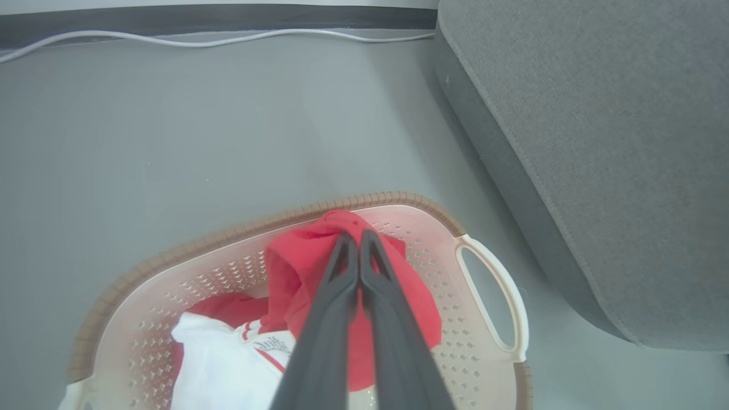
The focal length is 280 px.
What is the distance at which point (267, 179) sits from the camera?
387mm

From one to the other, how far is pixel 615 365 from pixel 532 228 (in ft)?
0.95

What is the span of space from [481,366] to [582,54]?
0.33 metres

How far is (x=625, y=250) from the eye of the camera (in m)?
0.28

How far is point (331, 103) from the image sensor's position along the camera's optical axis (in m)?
0.47

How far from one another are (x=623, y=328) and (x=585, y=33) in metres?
0.33

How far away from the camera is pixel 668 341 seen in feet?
0.94

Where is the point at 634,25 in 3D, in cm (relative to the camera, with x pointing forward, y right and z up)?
(23.9, 24.9, 17.8)

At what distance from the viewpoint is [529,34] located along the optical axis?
0.31 m

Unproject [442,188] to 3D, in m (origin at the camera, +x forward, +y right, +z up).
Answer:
(0.488, 0.134, 0.051)

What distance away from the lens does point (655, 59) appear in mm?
233

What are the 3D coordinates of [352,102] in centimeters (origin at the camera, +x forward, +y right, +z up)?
(49.3, -2.3, 20.5)

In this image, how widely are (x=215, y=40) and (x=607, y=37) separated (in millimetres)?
517

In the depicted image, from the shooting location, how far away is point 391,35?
59.2cm

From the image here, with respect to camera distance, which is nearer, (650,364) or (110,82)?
(110,82)

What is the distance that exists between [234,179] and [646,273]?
48.8cm

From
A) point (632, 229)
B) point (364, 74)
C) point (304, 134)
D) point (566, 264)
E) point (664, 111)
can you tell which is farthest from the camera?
point (364, 74)

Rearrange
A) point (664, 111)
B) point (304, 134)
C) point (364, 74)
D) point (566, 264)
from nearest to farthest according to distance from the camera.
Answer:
point (664, 111) < point (566, 264) < point (304, 134) < point (364, 74)

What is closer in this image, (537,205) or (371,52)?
(537,205)

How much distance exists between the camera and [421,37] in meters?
0.61

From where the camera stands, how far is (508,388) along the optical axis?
9.00 inches

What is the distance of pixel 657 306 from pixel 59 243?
0.64m

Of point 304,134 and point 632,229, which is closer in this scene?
point 632,229
